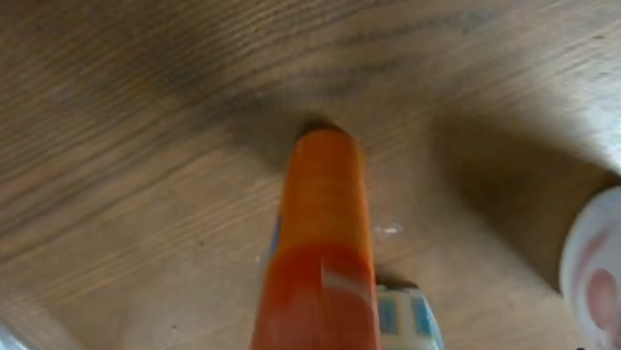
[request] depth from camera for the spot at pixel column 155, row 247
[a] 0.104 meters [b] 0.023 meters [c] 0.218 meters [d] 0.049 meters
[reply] c
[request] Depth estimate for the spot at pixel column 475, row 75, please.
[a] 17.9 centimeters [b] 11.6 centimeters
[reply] a
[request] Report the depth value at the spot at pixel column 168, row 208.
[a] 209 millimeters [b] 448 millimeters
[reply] a
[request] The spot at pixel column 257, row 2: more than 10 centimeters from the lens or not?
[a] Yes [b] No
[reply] a
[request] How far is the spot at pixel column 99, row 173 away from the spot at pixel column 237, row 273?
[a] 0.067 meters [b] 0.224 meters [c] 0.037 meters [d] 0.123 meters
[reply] a
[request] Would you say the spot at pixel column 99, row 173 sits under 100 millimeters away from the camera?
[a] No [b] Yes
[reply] a
